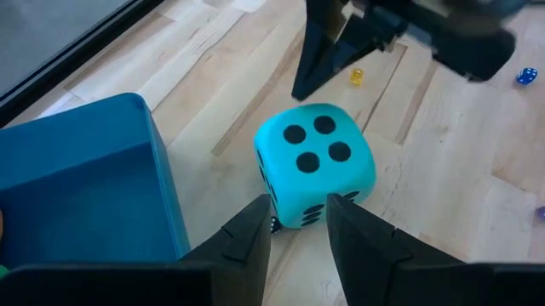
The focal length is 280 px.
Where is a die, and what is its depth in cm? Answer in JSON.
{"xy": [312, 151], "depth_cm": 20.3}
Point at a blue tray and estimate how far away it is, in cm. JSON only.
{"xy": [89, 206], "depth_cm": 26.8}
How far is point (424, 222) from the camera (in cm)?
25.6
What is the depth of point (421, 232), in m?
0.251
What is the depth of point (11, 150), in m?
0.246
